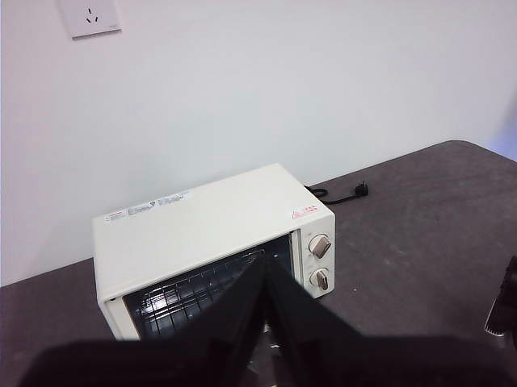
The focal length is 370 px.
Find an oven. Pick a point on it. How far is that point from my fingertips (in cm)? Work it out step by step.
Where the fingertips would meet: pixel (267, 282), depth ≈ 12.3 cm
Oven: pixel (202, 226), depth ≈ 57.7 cm
Forward = object depth - fingertip depth = 57.7 - 12.3 = 45.4 cm
Right of the fingertips ≈ -9.9 cm
Down from the fingertips ≈ 2.1 cm
Straight-line distance = sqrt(forward^2 + right^2 + down^2) = sqrt(45.4^2 + (-9.9)^2 + 2.1^2) = 46.5 cm
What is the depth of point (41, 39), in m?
0.64
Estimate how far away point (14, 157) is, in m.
0.70
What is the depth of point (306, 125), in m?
0.93
